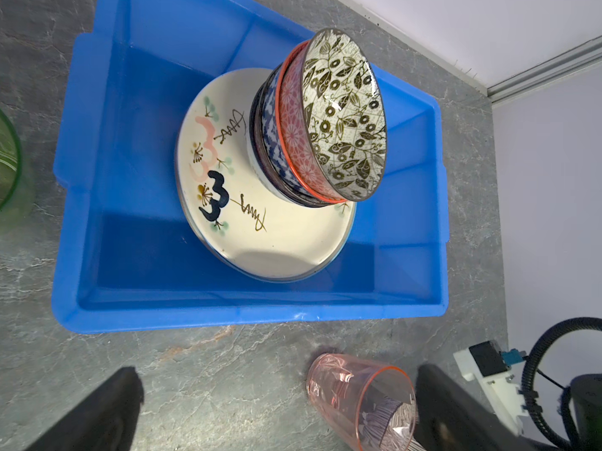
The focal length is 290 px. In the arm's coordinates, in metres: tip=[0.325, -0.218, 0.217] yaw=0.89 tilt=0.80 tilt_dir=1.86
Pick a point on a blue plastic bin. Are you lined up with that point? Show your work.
Blue plastic bin: at (169, 316)
Spot straight below the gripper: (160, 314)
Offset right in the picture ~ -0.011 m, ignoring height (the point only appears right of the landing spot because of the viewpoint)
Offset up in the picture ~ 0.010 m
Picture right, in the arm's axes = (cos(yaw), sin(yaw)) = (cos(0.89), sin(0.89)) = (0.629, 0.777)
Picture up, in the arm's axes = (-sin(yaw), cos(yaw)) = (-0.777, 0.629)
Move = offset right * picture right + offset up * picture up = -0.011 * (0.629, 0.777) + 0.010 * (-0.777, 0.629) = (-0.015, -0.002) m
Target = tip + move = (0.325, -0.218) + (-0.015, -0.002) = (0.310, -0.220) m
Distance to move = sqrt((-0.015)**2 + (-0.002)**2) = 0.015 m
Lined up (within 0.02 m)? 0.015 < 0.02, so yes
